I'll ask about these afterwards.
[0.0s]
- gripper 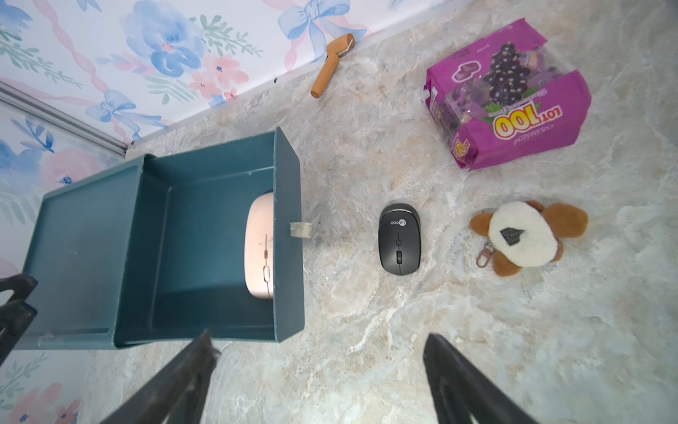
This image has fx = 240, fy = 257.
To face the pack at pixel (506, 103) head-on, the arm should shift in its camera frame up.
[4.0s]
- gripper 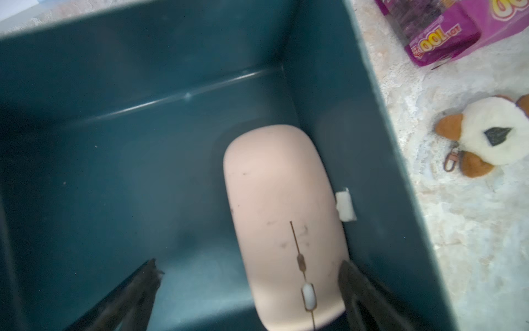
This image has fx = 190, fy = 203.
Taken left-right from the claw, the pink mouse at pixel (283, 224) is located 1.6 cm right.
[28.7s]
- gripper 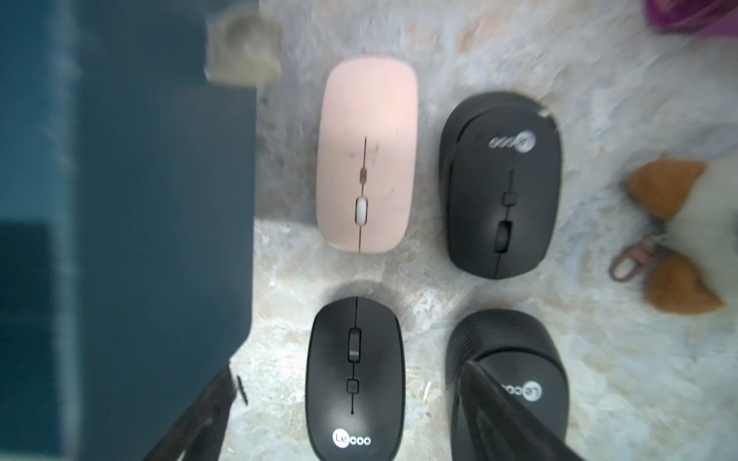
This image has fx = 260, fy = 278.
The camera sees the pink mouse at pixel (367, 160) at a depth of 14.4 cm.
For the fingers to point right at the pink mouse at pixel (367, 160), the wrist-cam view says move up.
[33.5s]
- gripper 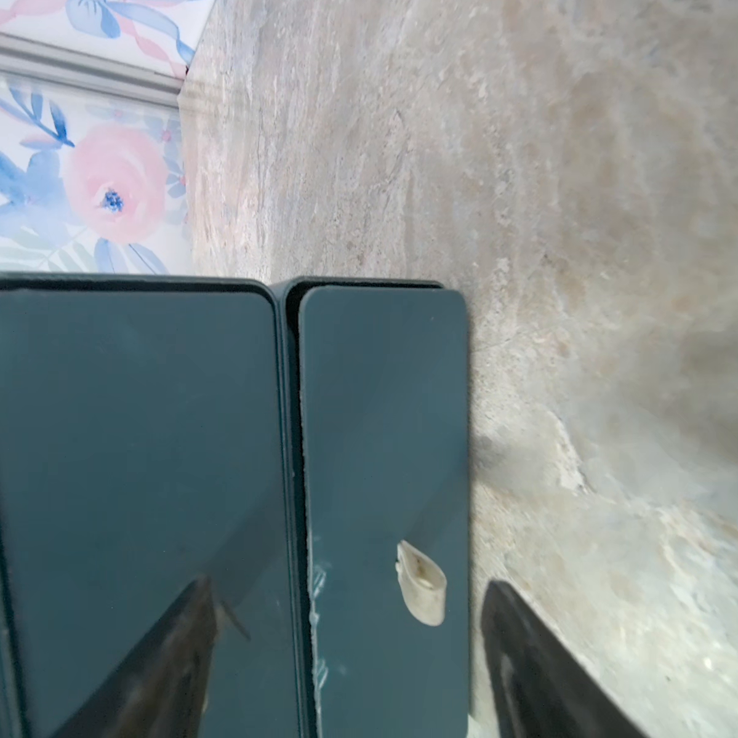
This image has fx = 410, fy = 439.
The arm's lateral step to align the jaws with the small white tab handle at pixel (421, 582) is 2.1 cm right.
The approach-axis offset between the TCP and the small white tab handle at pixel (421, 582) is 3.2 cm.
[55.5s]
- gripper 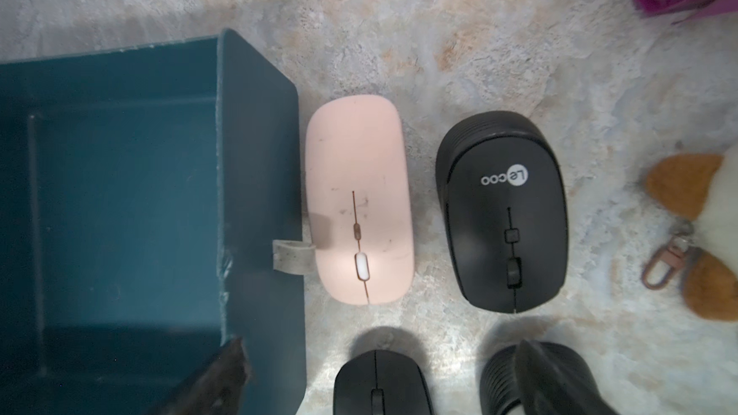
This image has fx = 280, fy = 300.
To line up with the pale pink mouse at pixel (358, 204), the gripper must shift left.
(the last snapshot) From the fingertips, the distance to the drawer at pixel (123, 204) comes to 21.2 cm.
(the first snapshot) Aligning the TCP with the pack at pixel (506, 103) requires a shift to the right.
